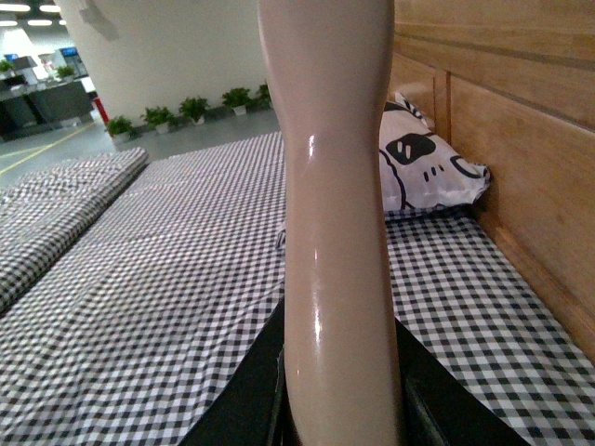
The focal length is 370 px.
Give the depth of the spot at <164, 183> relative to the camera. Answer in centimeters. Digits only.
130.7
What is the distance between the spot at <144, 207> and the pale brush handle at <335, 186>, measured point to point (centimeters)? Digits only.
117.7
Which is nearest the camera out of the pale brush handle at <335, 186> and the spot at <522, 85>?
pale brush handle at <335, 186>
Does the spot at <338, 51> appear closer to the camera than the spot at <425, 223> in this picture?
Yes.
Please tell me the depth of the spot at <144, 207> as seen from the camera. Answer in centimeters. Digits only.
115.7
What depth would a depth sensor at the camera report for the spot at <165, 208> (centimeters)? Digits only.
111.3
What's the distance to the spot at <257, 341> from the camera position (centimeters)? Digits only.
8.4
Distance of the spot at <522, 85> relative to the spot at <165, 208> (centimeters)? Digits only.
94.5
